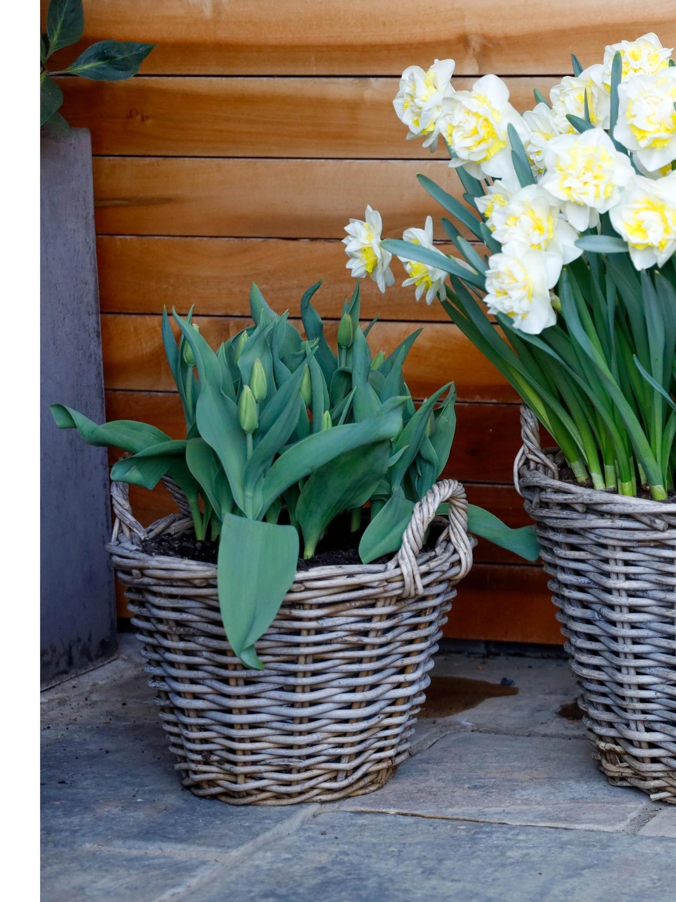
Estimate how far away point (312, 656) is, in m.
3.038
